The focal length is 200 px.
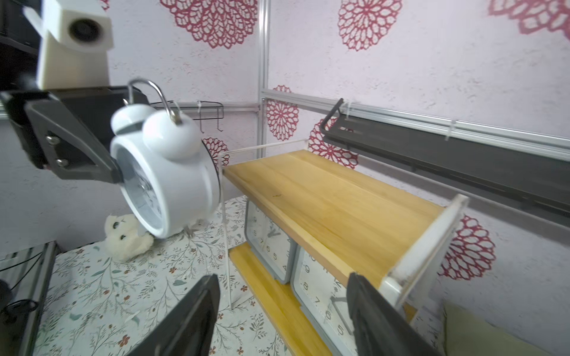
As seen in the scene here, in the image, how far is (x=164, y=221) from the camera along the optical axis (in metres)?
0.15

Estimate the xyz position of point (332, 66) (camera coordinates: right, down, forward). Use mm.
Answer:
(151, -308, 608)

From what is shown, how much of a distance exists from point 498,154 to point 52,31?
23.00 inches

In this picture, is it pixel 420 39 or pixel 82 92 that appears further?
pixel 420 39

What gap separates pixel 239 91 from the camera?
824 mm

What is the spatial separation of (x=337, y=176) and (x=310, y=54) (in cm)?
49.1

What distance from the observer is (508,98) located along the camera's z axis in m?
0.36

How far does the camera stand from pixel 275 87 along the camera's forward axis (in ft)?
2.70

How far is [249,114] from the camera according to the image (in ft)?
2.91

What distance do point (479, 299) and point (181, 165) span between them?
25.80 inches

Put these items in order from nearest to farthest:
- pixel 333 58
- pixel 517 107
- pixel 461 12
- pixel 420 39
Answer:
pixel 517 107, pixel 461 12, pixel 420 39, pixel 333 58

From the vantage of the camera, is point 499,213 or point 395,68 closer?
point 499,213

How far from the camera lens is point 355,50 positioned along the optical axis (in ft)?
1.79

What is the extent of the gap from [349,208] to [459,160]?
270 millimetres

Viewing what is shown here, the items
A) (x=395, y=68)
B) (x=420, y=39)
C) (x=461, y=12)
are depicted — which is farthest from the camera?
(x=395, y=68)

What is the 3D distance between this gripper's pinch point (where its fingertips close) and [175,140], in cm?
11.5

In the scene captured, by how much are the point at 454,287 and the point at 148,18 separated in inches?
41.80

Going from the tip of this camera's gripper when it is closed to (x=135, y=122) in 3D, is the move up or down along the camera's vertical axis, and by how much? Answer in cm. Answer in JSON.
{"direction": "up", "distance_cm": 8.9}

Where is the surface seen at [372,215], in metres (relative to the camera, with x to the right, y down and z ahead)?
(0.113, 0.048, 0.249)

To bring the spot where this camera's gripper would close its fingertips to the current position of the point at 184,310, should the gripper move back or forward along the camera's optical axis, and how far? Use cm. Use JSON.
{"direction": "back", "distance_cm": 2.3}

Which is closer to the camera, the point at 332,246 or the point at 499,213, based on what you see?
the point at 332,246

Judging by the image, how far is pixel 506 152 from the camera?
34.2cm

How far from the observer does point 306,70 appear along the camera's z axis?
27.04 inches

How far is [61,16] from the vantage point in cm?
13.9

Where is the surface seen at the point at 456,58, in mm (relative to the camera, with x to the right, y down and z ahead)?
(347, -215, 397)

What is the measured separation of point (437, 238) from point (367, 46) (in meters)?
0.51

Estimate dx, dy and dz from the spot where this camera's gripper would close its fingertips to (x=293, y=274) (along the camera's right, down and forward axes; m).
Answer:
(0.016, 0.103, 0.232)
